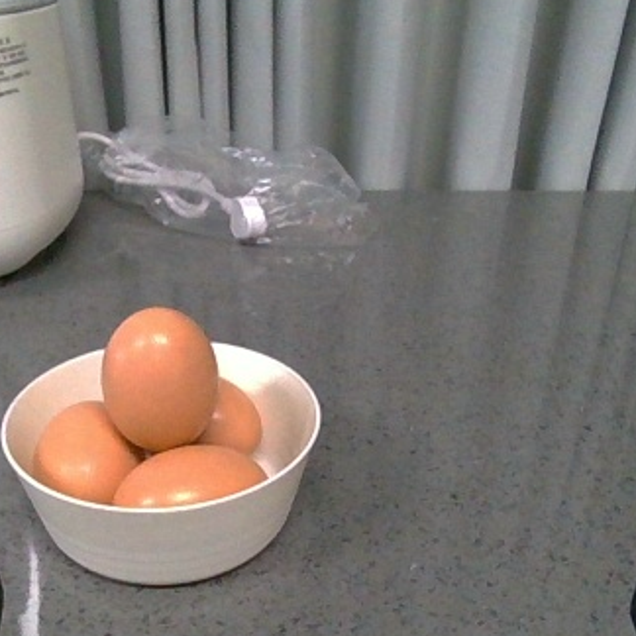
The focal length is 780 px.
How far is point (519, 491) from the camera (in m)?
0.326
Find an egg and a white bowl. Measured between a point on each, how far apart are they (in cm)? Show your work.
Egg: at (195, 474), depth ≈ 26.6 cm
White bowl: at (191, 542), depth ≈ 25.7 cm
Offset across the image ≈ 2.2 cm
Depth offset = 26.6 − 25.7 = 0.9 cm
Total distance = √(offset across the image² + depth offset²) = √(2.2² + 0.9²) = 2.4 cm
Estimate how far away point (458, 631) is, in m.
0.260
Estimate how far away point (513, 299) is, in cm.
50.4
